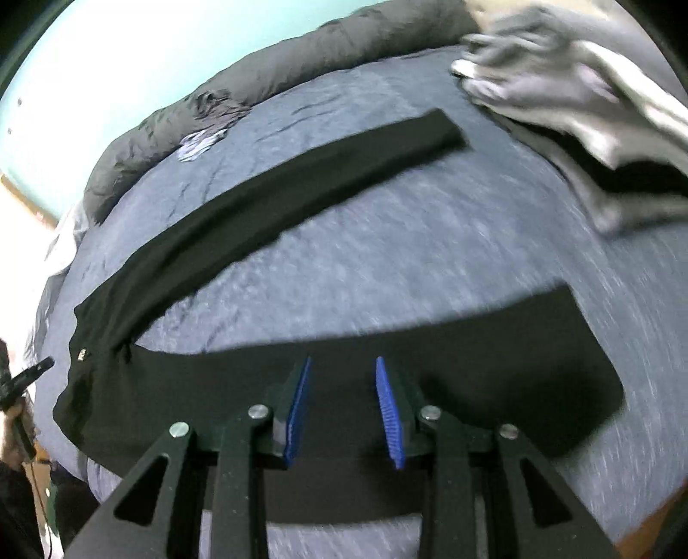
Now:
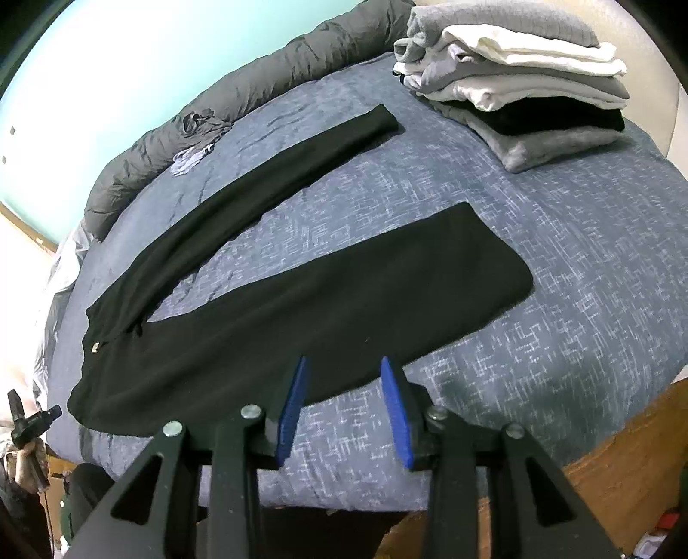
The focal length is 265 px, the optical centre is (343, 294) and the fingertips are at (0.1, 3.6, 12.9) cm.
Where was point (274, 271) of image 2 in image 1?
[298, 327]
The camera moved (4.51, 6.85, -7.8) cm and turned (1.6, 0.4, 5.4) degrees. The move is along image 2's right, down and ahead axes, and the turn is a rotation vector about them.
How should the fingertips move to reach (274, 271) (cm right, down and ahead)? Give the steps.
In image 1: (298, 327)
Lens distortion: small
Without the rotation = (298, 327) rotated by (-1.6, -0.4, -5.4) degrees = (300, 339)
Disparity in y = 339 − 271 = 68 px
Pixels from centre = 339 − 294 = 45 px
Depth = (focal length × move down − pixels from centre × move ahead) ÷ disparity = (265 × 6.85 − 45 × (-7.8)) ÷ 68 = (1815.25 − (-351)) ÷ 68 = 2166.25 ÷ 68 = 31.9 cm
Right of the camera ≈ -8.6 cm
Down from the camera ≈ -2.8 cm
Offset = (right, down, depth) − fingertips = (-8.6, -2.8, 31.9) − (0.1, 3.6, 12.9) = (-8.7, -6.4, 19.0) cm
Is that point where the fingertips would close? no
